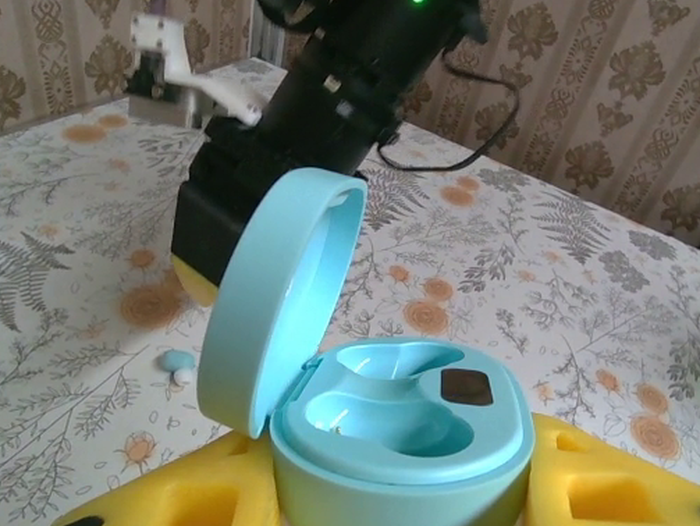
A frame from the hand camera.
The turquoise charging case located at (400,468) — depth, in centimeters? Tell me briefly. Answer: The distance from the camera to the turquoise charging case located at (400,468) is 6.6 centimeters.
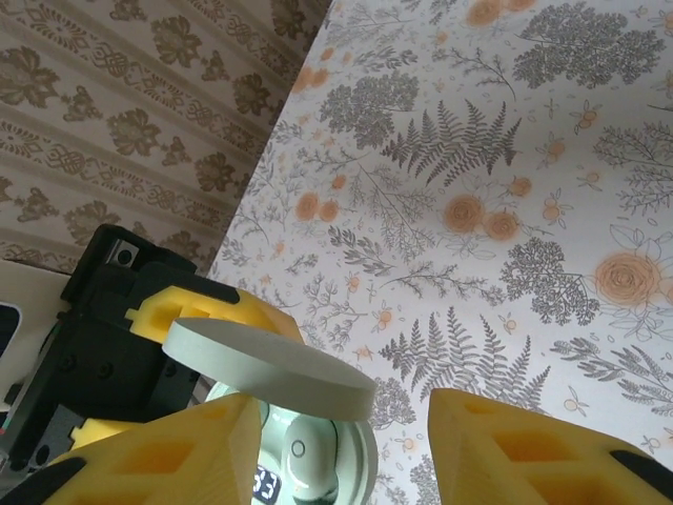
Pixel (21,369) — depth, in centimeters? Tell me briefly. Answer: The distance from the camera to pixel (21,369) is 14.5 centimeters.
